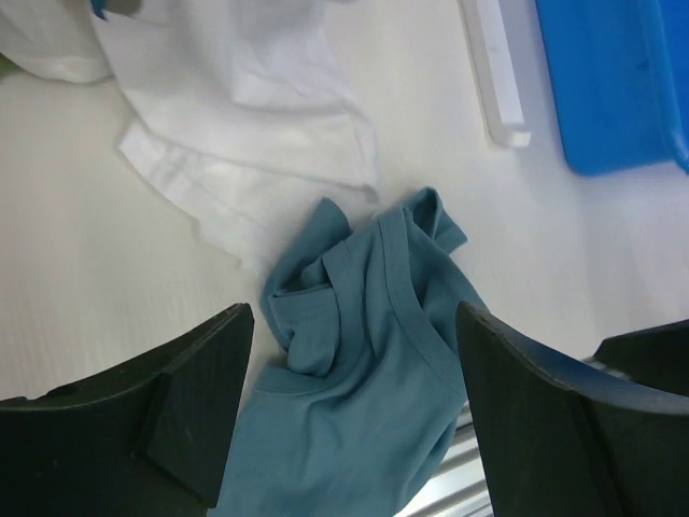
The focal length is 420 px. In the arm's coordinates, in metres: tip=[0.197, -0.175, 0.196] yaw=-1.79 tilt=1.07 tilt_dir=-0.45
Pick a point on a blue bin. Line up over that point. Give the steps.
Blue bin: pixel (618, 53)
Spot straight below the gripper: (272, 318)
Offset right in the picture ~ 0.288 m
Offset up in the picture ~ 0.233 m
Picture right, in the arm's axes = (cos(yaw), sin(yaw)) = (cos(-1.79), sin(-1.79)) = (-0.217, -0.976)
Picture up, in the arm's axes = (-sin(yaw), cos(yaw)) = (0.976, -0.217)
Move = offset right * picture right + offset up * picture up = 0.288 * (-0.217, -0.976) + 0.233 * (0.976, -0.217) = (0.165, -0.332) m
Target = tip + move = (0.197, -0.175) + (0.165, -0.332) = (0.362, -0.507) m
Length of the move = sqrt(0.165**2 + (-0.332)**2) = 0.371 m
Lined up before the move (within 0.02 m)? 0.371 >= 0.02, so no
